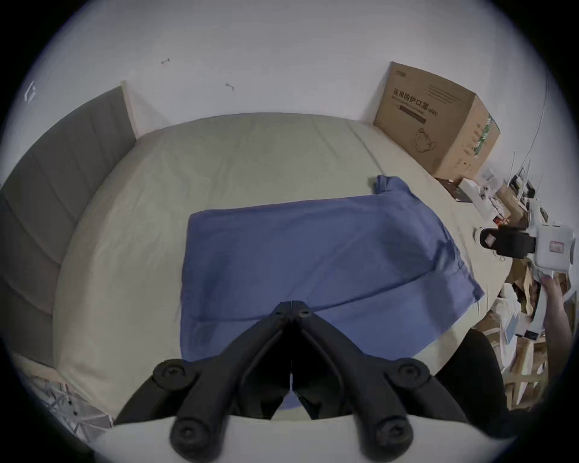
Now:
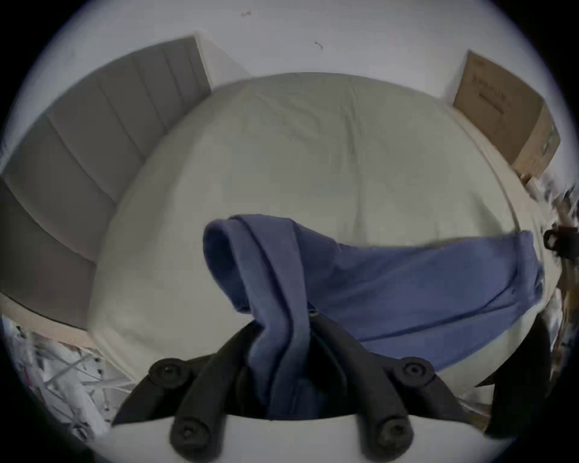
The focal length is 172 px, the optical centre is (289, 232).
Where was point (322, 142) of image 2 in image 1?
[176, 217]
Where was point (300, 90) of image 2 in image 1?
[191, 145]
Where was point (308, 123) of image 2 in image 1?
[174, 194]
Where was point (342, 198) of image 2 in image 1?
[173, 275]
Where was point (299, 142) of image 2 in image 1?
[160, 218]
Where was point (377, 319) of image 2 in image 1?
hidden
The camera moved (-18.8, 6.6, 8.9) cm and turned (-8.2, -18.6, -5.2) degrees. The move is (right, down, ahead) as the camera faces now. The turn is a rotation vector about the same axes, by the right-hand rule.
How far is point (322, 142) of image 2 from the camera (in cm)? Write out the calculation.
Match in image 1: (176, 217)
Lens distortion: too large to triangulate
Depth ≈ 28.5 cm
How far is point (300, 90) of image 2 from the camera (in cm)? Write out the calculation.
Match in image 1: (191, 145)
Lens distortion: too large to triangulate
Depth ≈ 45.5 cm
